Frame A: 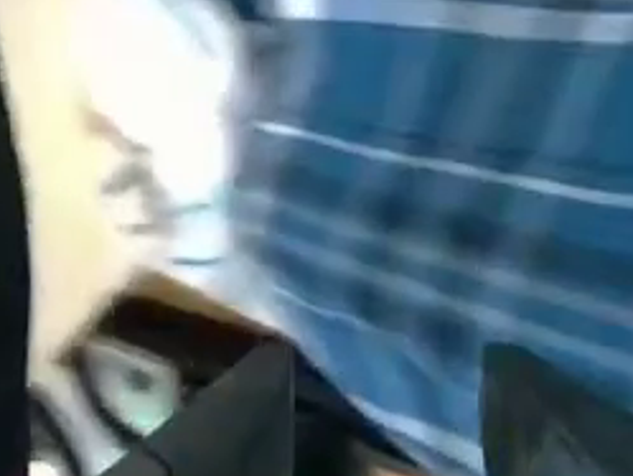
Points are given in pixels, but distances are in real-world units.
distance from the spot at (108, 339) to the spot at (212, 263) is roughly 4.9 cm
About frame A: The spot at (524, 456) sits 8.7 cm from the camera.
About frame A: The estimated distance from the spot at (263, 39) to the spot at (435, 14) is 4.6 cm.
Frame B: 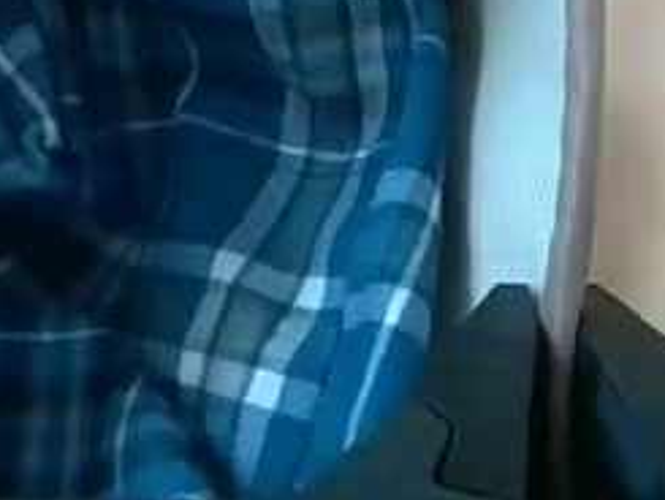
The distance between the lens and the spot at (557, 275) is 8.9 cm.
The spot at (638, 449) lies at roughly 6.9 cm from the camera.
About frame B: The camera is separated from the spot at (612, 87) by 28.2 cm.
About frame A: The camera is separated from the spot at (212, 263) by 24.8 cm.
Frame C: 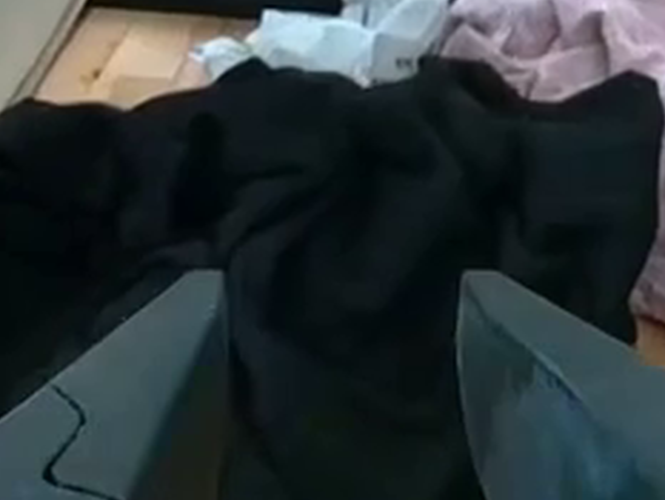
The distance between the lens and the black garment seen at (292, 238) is 34.1 cm.
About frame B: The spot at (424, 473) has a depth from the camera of 6.3 cm.
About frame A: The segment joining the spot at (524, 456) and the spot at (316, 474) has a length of 13.9 cm.
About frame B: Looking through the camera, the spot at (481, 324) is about 9.1 cm away.
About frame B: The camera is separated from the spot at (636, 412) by 7.0 cm.
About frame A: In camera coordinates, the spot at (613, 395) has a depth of 12.9 cm.
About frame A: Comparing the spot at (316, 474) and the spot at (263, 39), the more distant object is the spot at (316, 474).
